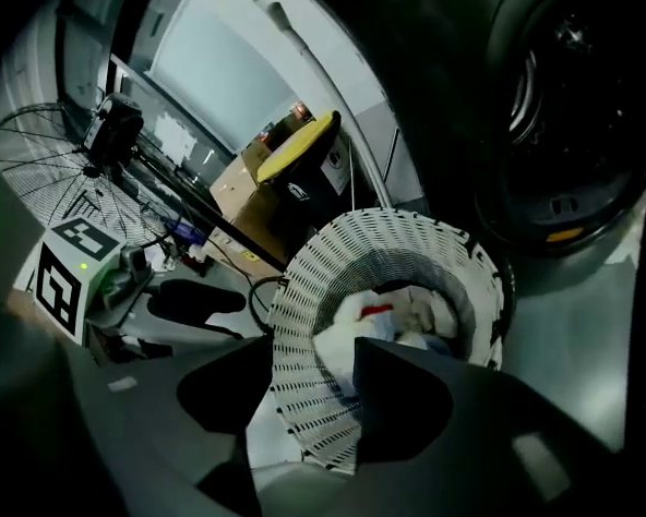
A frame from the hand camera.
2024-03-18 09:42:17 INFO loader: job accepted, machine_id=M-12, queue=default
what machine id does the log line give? the machine id is M-12.
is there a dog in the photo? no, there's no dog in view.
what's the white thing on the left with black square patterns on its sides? it's a cube with black-and-white marker patterns on it.
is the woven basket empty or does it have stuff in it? has stuff in it
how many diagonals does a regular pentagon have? a regular pentagon has five diagonals.
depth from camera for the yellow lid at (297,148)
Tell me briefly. 21.1 inches, roughly.
